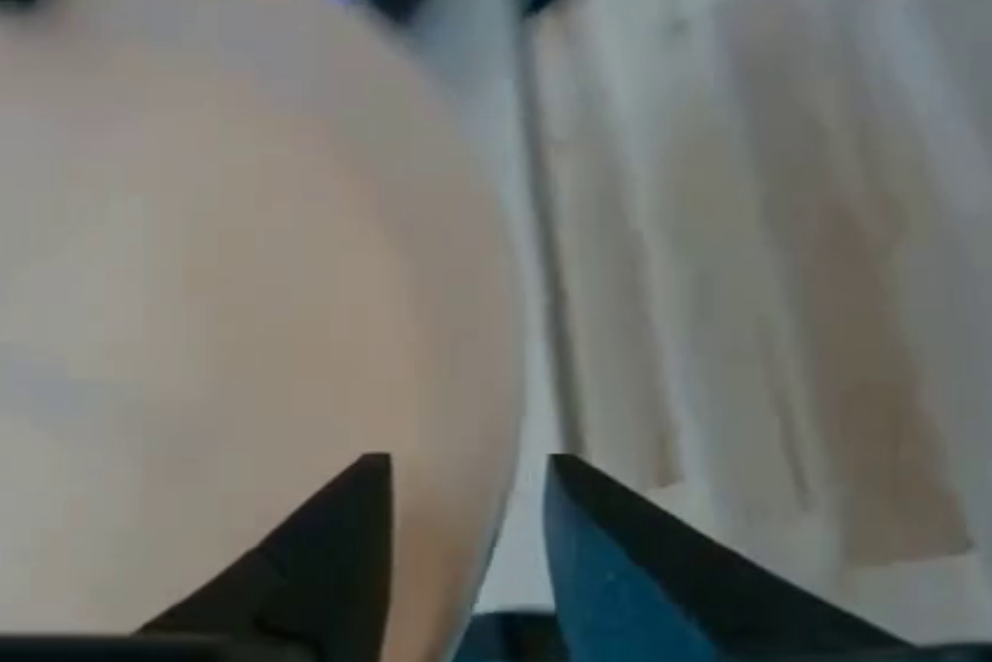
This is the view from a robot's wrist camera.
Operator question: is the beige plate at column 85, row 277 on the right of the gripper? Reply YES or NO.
NO.
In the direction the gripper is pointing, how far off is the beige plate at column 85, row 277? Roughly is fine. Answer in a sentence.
Depth-wise, along the approach, the beige plate at column 85, row 277 lies in front of the fingers by 0.05 m.
